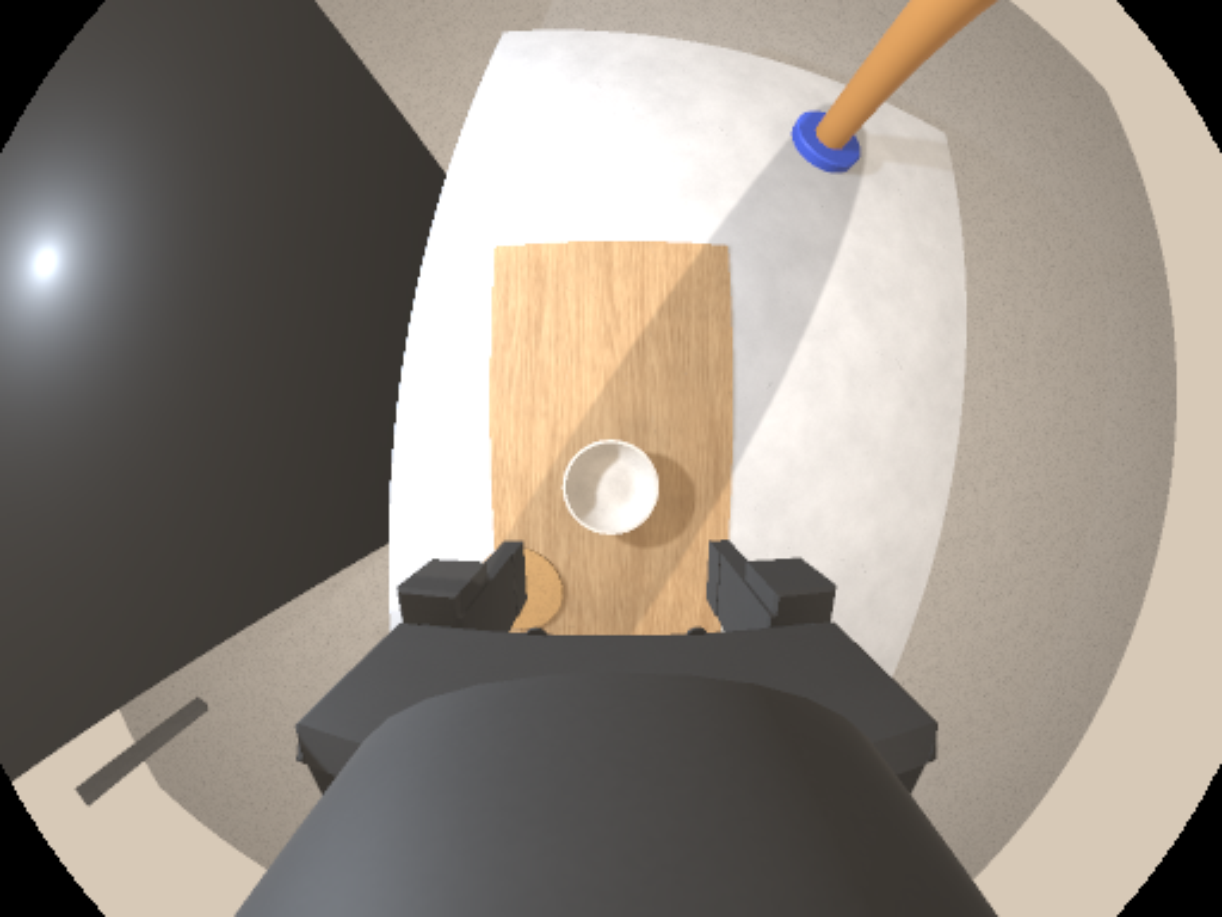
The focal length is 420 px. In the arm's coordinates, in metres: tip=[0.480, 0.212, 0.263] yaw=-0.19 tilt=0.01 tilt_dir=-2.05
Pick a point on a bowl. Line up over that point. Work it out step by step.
Bowl: at (609, 488)
Going straight down, the gripper lands at: (617, 474)
Offset right in the picture ≈ -0.008 m
Offset up in the picture ≈ -0.014 m
Picture right, in the arm's axes = (cos(yaw), sin(yaw)) = (cos(-0.19), sin(-0.19)) = (0.982, -0.189)
Picture up, in the arm's axes = (-sin(yaw), cos(yaw)) = (0.189, 0.982)
Move = offset right * picture right + offset up * picture up = -0.008 * (0.982, -0.189) + (-0.014) * (0.189, 0.982) = (-0.011, -0.012) m
Target = tip + move = (0.480, 0.212) + (-0.011, -0.012) = (0.469, 0.200) m
Length of the move = sqrt((-0.011)^2 + (-0.012)^2) = 0.016 m
Already lined up (within 0.02 m)? 0.016 < 0.02, so yes
